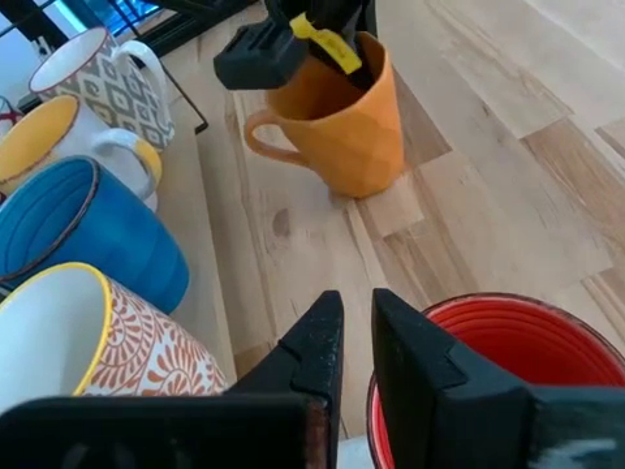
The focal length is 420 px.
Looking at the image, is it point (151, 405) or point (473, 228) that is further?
point (473, 228)

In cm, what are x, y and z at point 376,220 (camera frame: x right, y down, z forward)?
(5.1, -1.1, 33.0)

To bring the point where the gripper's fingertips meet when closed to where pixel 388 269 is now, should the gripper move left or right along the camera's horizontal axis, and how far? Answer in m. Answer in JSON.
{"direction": "right", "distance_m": 0.043}

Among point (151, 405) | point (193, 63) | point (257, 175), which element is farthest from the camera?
point (193, 63)

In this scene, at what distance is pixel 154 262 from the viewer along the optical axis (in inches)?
10.58

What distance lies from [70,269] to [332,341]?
16.5cm

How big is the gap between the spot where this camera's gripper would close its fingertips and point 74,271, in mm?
148

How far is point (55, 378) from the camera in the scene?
213 mm

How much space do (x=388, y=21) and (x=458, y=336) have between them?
41.1 centimetres

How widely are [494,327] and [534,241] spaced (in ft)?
0.427

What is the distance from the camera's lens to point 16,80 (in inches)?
116.21

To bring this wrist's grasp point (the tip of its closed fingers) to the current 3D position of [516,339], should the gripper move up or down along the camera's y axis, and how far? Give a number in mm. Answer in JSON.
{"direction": "down", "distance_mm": 23}

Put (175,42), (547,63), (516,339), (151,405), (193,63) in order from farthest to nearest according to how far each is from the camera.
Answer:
(175,42) → (193,63) → (547,63) → (516,339) → (151,405)

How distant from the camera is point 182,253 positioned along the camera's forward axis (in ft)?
1.085

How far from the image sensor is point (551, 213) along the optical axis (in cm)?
27.5

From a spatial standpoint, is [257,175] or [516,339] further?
[257,175]

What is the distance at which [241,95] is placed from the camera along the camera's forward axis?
50.9 cm

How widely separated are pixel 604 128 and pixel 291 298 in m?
0.256

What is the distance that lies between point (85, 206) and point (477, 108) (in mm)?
301

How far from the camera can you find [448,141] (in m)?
0.344

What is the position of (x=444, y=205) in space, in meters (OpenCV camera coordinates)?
(0.098, -0.022, 0.312)

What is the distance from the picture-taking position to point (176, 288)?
0.964 ft

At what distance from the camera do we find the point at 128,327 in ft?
0.571

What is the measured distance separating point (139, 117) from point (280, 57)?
0.211 m

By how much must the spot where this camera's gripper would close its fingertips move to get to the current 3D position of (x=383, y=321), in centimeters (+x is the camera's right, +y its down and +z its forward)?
(0.2, -0.1, -2.3)

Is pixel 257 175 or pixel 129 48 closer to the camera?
pixel 129 48

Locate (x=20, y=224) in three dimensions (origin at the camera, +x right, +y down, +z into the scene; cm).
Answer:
(-18.3, -0.6, 26.6)
